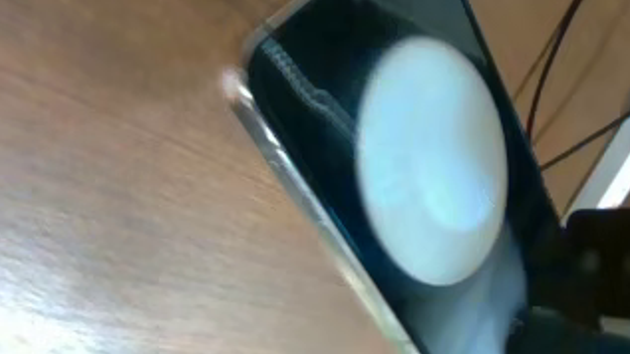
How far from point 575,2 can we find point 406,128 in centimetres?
38.4

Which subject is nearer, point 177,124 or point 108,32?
point 108,32

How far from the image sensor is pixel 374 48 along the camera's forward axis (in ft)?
0.431

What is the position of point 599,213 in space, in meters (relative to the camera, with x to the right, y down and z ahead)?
(0.116, 0.015, 0.250)

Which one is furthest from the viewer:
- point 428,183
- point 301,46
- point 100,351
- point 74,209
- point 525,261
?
point 100,351

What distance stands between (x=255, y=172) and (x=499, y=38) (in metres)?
0.194

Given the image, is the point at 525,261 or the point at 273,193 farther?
the point at 273,193

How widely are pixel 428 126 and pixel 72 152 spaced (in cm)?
18.1

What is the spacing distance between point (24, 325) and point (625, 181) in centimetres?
54.0

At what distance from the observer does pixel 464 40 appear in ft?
0.493

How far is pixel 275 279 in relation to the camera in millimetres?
387

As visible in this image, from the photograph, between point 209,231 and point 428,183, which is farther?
point 209,231

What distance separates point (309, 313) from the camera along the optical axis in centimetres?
42.0

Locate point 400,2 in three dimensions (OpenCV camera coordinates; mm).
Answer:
(18, -36, 137)

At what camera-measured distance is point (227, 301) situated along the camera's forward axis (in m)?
0.369

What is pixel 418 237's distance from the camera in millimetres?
138

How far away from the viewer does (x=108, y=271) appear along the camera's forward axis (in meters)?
0.311

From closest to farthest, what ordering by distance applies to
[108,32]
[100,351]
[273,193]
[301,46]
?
[301,46]
[108,32]
[100,351]
[273,193]

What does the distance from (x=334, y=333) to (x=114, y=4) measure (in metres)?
0.270

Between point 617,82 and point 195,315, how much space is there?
1.400 feet

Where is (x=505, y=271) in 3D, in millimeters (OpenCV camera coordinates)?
(49, 24, 160)

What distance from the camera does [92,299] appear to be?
0.313m

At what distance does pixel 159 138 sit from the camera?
0.979 ft
